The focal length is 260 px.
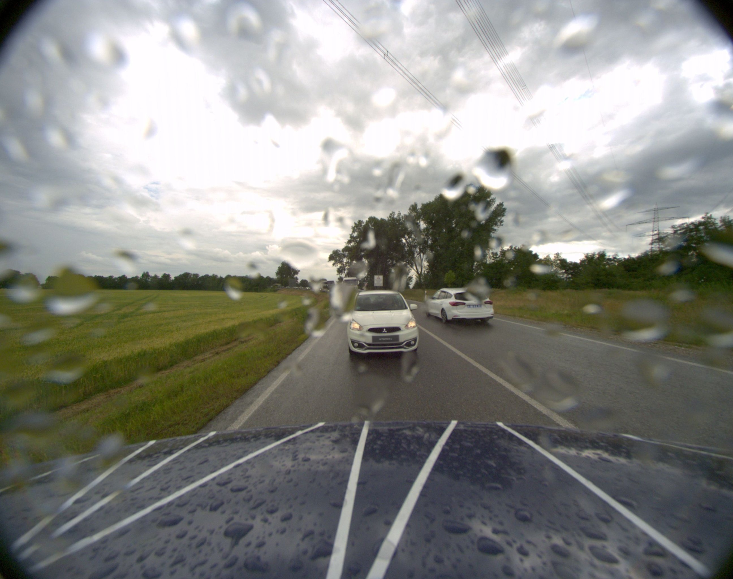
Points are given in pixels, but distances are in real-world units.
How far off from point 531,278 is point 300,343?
57.1 metres

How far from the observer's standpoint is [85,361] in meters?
7.48

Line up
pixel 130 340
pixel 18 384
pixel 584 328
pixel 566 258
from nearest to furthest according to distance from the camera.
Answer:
1. pixel 18 384
2. pixel 584 328
3. pixel 130 340
4. pixel 566 258

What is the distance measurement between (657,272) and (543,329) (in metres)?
42.5

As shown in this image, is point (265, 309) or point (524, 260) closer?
point (265, 309)

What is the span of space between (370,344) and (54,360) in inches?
373

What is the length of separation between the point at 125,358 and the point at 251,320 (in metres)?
9.27

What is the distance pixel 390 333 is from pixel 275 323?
1415 cm

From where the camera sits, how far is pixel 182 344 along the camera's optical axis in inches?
351

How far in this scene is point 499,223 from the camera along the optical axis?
73.4 metres

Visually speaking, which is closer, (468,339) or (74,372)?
(74,372)

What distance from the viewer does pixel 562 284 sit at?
43656 millimetres

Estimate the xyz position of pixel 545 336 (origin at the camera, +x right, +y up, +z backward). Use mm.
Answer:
(5471, -1346, -7942)

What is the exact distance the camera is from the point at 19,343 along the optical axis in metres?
10.4

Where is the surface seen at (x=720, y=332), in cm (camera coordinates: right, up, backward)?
(1071, -120, -783)

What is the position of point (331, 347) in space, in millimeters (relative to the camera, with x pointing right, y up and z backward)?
(-1074, -1604, -7474)

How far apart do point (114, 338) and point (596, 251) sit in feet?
219

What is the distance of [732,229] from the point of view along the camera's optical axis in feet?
103

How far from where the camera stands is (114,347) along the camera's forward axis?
30.6ft

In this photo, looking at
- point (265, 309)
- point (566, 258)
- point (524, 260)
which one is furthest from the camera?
point (524, 260)

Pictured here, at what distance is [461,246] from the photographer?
69965mm

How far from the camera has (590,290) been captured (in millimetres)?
32083

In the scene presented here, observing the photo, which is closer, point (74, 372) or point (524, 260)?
point (74, 372)
